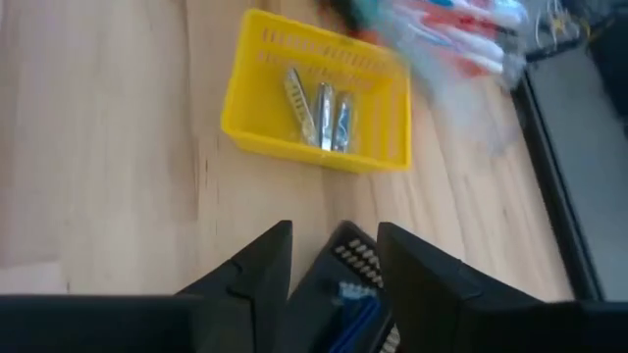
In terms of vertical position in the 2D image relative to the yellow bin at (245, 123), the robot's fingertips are further down.
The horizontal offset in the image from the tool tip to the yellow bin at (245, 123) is 6.9 centimetres to the left.
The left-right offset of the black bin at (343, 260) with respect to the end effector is 1.7 centimetres to the right.
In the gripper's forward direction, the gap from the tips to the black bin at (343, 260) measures 13.4 centimetres.
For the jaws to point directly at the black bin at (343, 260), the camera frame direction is down.
